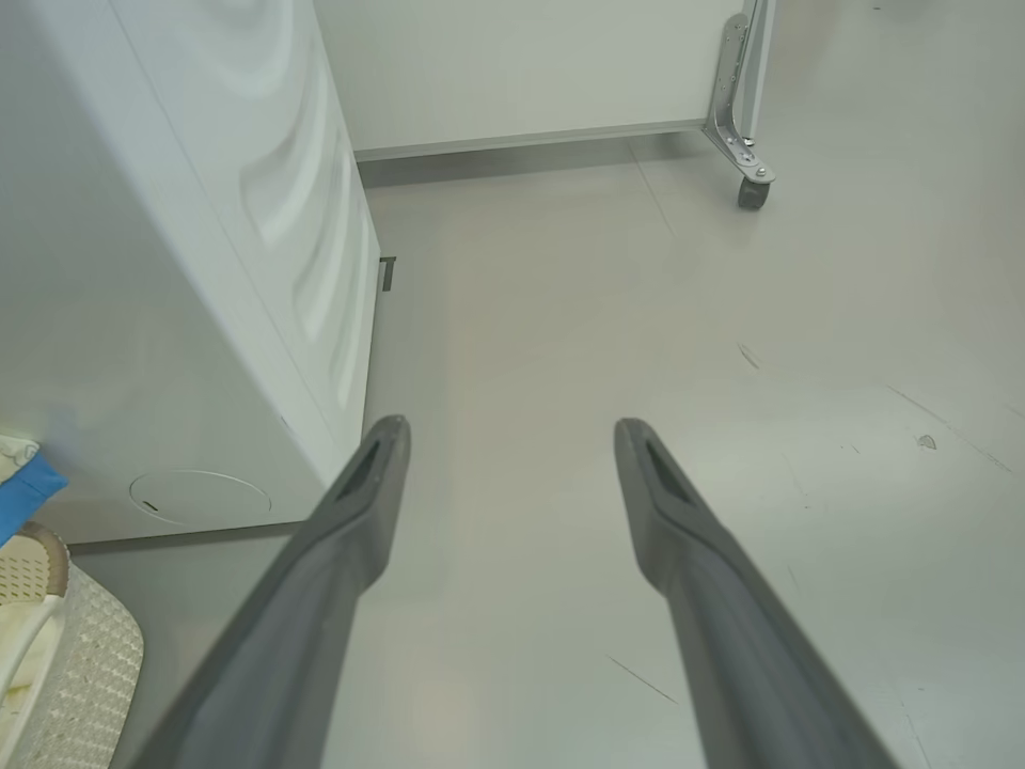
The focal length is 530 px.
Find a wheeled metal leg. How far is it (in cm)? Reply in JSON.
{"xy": [721, 126], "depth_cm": 86.6}
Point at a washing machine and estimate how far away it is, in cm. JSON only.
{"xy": [94, 241], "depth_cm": 24.4}
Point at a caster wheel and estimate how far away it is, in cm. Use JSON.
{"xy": [754, 190], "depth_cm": 78.7}
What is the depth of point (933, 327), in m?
0.626
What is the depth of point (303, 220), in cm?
43.3
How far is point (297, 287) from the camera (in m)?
0.405
